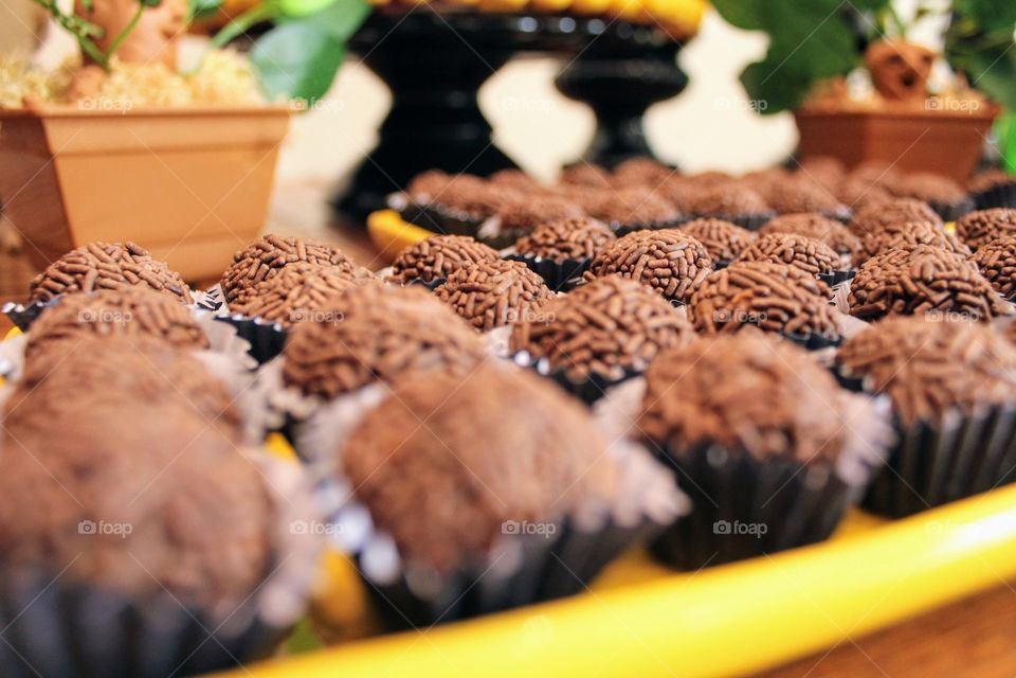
Q: What gripper opening do I need for the green plant leaf located at (297, 59) in metres? Reply in plain English.
A: 0.027 m or so.
Q: closest to cam between the green plant leaf located at (297, 59) and the terracotta flower pot located at (899, 138)? Reply in plain English.
A: The nearer one is the green plant leaf.
Q: Give an estimate of the overall length of the pleated paper candy liner located at (515, 553). (Unit: metres) Reply in plain English.
A: My estimate is 0.043 m.
